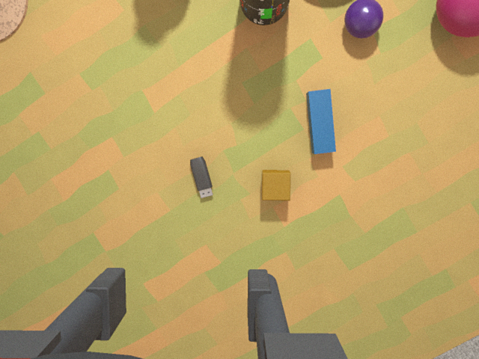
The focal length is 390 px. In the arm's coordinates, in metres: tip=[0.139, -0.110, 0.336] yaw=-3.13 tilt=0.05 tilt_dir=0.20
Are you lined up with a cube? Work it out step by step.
Cube: pixel (276, 184)
Spot straight below the gripper: (234, 185)
Gap right in the image ≈ 0.047 m
Gap up in the image ≈ 0.005 m
Image right, in the arm's axes = (cos(yaw), sin(yaw)) = (cos(-3.13), sin(-3.13)) = (-1.000, -0.012)
Image up, in the arm's axes = (-sin(yaw), cos(yaw)) = (0.012, -1.000)
Move = gap right × image right + gap up × image up = 0.047 × (-1.000, -0.012) + 0.005 × (0.012, -1.000) = (-0.047, -0.006) m
New position = tip + move = (0.139, -0.110) + (-0.047, -0.006) = (0.092, -0.116) m
Distance to move = √((-0.047)² + (-0.006)²) = 0.047 m
Lined up (within 0.02 m)? 0.047 ≥ 0.02, so no
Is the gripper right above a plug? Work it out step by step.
Plug: pixel (201, 176)
Spot straight below the gripper: (234, 185)
Gap right in the image ≈ -0.037 m
Gap up in the image ≈ 0.011 m
Image right, in the arm's axes = (cos(yaw), sin(yaw)) = (cos(-3.13), sin(-3.13)) = (-1.000, -0.012)
Image up, in the arm's axes = (-sin(yaw), cos(yaw)) = (0.012, -1.000)
Move = gap right × image right + gap up × image up = -0.037 × (-1.000, -0.012) + 0.011 × (0.012, -1.000) = (0.037, -0.011) m
New position = tip + move = (0.139, -0.110) + (0.037, -0.011) = (0.176, -0.121) m
Distance to move = √(0.037² + (-0.011)²) = 0.039 m
Lined up (within 0.02 m)? 0.039 ≥ 0.02, so no
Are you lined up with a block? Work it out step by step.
Block: pixel (321, 121)
Spot straight below the gripper: (234, 185)
Gap right in the image ≈ 0.094 m
Gap up in the image ≈ 0.074 m
Image right, in the arm's axes = (cos(yaw), sin(yaw)) = (cos(-3.13), sin(-3.13)) = (-1.000, -0.012)
Image up, in the arm's axes = (-sin(yaw), cos(yaw)) = (0.012, -1.000)
Move = gap right × image right + gap up × image up = 0.094 × (-1.000, -0.012) + 0.074 × (0.012, -1.000) = (-0.093, -0.075) m
New position = tip + move = (0.139, -0.110) + (-0.093, -0.075) = (0.046, -0.185) m
Distance to move = √((-0.093)² + (-0.075)²) = 0.119 m
Lined up (within 0.02 m)? 0.119 ≥ 0.02, so no
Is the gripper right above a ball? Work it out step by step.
Ball: pixel (364, 18)
Spot straight below the gripper: (234, 185)
Gap right in the image ≈ 0.129 m
Gap up in the image ≈ 0.174 m
Image right, in the arm's axes = (cos(yaw), sin(yaw)) = (cos(-3.13), sin(-3.13)) = (-1.000, -0.012)
Image up, in the arm's axes = (-sin(yaw), cos(yaw)) = (0.012, -1.000)
Move = gap right × image right + gap up × image up = 0.129 × (-1.000, -0.012) + 0.174 × (0.012, -1.000) = (-0.127, -0.176) m
New position = tip + move = (0.139, -0.110) + (-0.127, -0.176) = (0.012, -0.286) m
Distance to move = √((-0.127)² + (-0.176)²) = 0.217 m
Lined up (within 0.02 m)? 0.217 ≥ 0.02, so no
